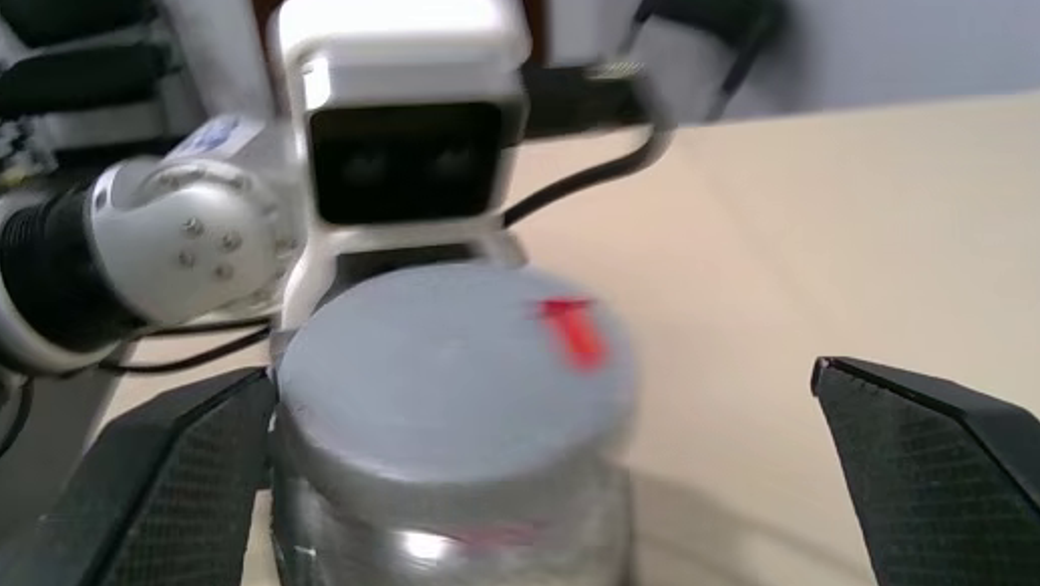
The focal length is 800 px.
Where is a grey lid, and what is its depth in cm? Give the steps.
Position in the image: (445, 405)
Edges: (285, 417), (632, 371)
Apparent span = √((632 - 285)² + (417 - 371)²) = 350 px
Physical span ≈ 4.5 cm
Depth = focal length · physical span / apparent span = 800 · 4.5 / 350 = 10.3 cm
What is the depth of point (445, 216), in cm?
17.9
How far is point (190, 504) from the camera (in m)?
0.07
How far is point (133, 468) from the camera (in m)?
0.07
